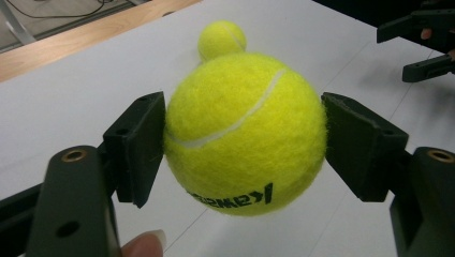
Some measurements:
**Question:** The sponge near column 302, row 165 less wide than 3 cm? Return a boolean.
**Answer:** This image doesn't seem to have a sponge in it.

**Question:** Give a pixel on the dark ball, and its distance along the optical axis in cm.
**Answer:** I can't answer that: there isn't a dark ball in the photo.

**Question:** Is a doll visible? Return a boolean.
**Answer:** False

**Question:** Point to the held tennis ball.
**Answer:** column 244, row 133

